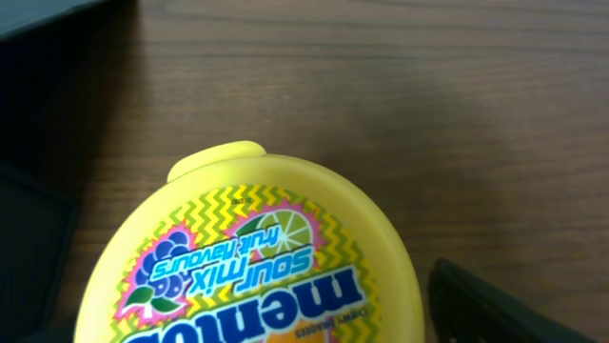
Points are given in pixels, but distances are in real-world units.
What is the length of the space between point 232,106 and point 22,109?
12.2 centimetres

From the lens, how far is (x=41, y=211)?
0.424ft

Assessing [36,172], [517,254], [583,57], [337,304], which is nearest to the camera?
[337,304]

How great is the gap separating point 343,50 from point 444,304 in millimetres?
152

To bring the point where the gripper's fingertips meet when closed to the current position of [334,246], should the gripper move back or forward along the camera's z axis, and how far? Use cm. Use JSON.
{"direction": "back", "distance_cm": 2.5}

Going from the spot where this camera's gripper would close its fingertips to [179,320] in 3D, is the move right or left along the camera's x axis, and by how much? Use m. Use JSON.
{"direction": "left", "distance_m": 0.025}

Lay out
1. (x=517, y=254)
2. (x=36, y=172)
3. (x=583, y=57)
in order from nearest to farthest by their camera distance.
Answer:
(x=517, y=254)
(x=36, y=172)
(x=583, y=57)

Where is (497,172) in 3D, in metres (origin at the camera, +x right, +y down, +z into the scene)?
(0.096, 0.001, 0.150)

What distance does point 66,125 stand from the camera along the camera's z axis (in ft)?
0.561

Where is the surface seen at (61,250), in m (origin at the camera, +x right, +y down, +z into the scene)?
(-0.108, 0.036, 0.138)

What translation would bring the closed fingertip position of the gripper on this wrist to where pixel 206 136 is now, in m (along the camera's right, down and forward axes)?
(-0.050, -0.053, 0.070)

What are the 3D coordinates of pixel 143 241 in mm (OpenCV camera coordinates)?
(-38, 17, 74)

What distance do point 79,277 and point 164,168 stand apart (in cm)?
6.0

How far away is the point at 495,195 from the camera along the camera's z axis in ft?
0.476

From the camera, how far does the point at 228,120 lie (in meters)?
0.169

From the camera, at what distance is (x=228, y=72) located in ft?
0.604

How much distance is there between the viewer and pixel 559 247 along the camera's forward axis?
0.134m

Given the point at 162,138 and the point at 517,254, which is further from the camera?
the point at 162,138

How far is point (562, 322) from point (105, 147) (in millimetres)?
225

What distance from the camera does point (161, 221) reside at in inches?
3.00

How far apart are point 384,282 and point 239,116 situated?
0.420 ft

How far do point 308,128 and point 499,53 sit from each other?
12.6 centimetres

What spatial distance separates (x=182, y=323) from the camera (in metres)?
0.064

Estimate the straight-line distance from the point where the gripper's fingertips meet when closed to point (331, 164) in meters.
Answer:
0.073

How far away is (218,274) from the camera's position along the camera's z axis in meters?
0.068

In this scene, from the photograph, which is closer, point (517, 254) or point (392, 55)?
point (517, 254)

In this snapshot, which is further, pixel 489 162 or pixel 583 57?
pixel 583 57
